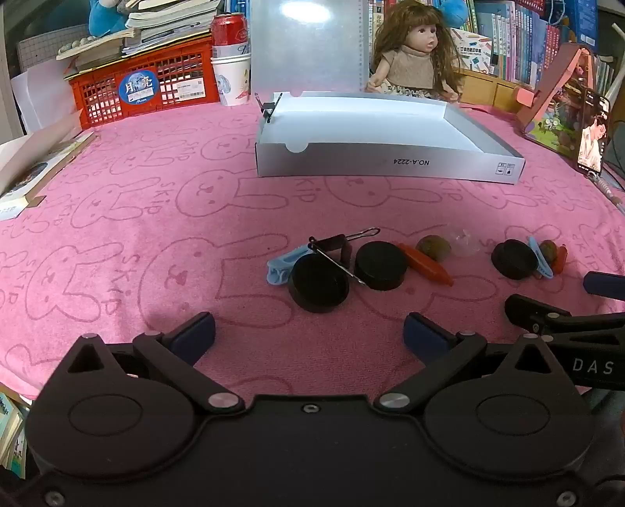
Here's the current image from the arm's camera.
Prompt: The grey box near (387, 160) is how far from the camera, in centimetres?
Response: The camera is 26.2 cm from the grey box near (387, 160).

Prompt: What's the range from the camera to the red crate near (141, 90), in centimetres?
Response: I'd estimate 48.8 cm.

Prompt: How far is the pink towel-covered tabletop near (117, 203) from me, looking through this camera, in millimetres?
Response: About 248 mm from the camera.

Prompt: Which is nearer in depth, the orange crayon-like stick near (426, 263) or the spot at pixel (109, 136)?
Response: The orange crayon-like stick near (426, 263) is closer.

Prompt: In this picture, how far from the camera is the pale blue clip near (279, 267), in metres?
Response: About 0.169 m from the camera.

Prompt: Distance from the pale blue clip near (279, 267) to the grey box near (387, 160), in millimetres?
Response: The distance is about 160 mm.

